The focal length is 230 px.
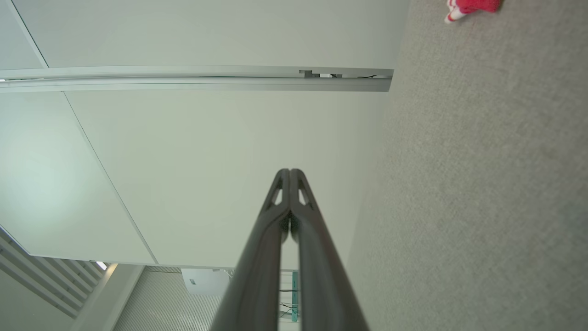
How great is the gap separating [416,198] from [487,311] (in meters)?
0.115

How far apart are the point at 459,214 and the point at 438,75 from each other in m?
0.130

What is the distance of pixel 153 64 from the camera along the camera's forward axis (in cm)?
61.9

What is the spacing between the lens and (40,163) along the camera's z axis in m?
0.822

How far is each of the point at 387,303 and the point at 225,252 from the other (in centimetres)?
99.9

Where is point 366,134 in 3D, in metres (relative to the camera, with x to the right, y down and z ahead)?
(0.241, -0.087, 0.735)

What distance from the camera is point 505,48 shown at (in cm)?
14.1

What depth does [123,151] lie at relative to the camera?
79.1cm

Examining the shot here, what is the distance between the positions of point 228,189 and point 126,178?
401 millimetres

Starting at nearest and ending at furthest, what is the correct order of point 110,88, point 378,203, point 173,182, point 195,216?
point 378,203, point 110,88, point 173,182, point 195,216

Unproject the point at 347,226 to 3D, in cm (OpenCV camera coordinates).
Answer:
(24.7, 29.3, 101.4)

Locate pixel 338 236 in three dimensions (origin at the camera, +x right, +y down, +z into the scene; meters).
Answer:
(0.216, 0.352, 1.054)

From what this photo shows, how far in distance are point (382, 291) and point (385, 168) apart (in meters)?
0.183

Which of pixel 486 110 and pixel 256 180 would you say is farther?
pixel 256 180

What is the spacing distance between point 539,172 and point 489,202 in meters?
0.040

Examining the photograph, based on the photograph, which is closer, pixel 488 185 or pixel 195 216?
pixel 488 185

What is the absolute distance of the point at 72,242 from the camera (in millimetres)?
1114

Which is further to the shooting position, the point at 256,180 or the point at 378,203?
the point at 256,180

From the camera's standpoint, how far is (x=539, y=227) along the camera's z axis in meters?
0.118

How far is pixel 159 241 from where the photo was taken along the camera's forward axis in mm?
1105

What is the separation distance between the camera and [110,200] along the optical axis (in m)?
0.930

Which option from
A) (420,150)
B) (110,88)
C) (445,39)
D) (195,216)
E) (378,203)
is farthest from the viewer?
(195,216)

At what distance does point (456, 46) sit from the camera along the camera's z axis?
7.37 inches
